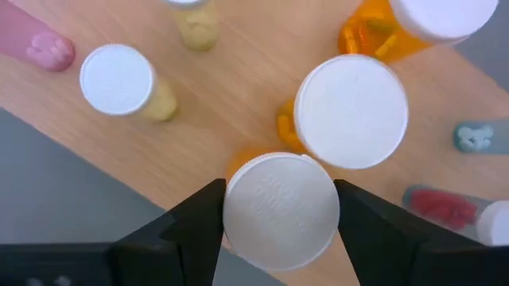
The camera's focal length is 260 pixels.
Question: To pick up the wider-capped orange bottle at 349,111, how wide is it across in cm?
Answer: Somewhere near 3.8 centimeters.

